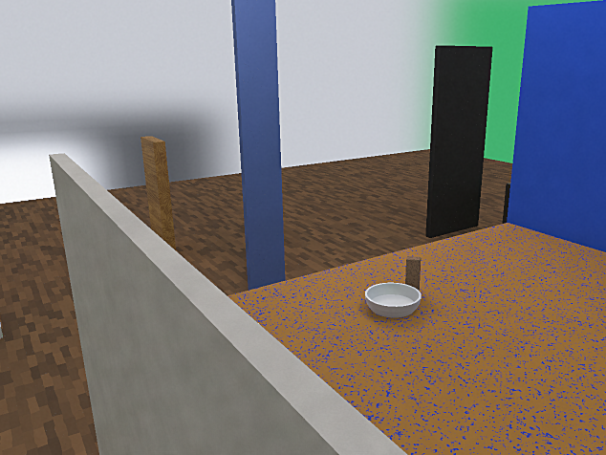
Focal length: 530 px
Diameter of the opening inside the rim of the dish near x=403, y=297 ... 8.9 cm
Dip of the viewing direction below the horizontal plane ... 18 deg
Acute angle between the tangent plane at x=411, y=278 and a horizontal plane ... 90 deg
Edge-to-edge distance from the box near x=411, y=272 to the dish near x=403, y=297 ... 1.6 cm
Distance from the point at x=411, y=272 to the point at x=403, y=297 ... 4.9 cm
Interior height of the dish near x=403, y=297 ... 1.9 cm
